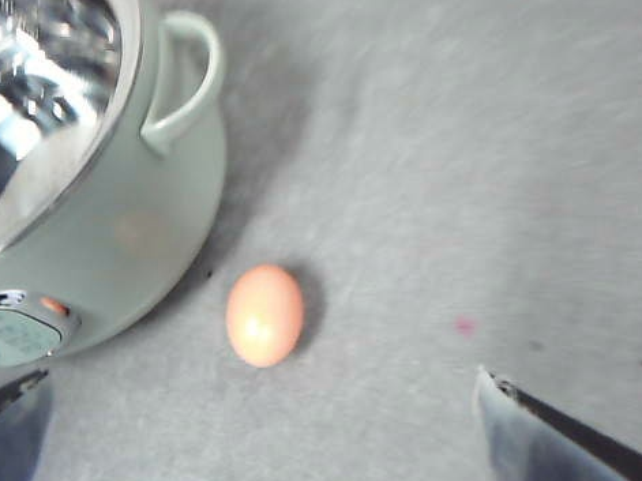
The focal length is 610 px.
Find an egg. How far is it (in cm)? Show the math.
Pixel: (265, 315)
Endpoints: (265, 265), (265, 367)
Span in the image = 367 - 265 = 102 px
Real span: about 5.7 cm
Distance from the camera = focal length * real span / span in the image = 610 * 5.7 / 102 = 34.1 cm
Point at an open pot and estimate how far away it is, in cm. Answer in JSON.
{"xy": [124, 235], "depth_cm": 31.2}
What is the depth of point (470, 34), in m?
0.402
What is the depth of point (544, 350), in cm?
32.0
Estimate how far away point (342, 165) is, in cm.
39.4
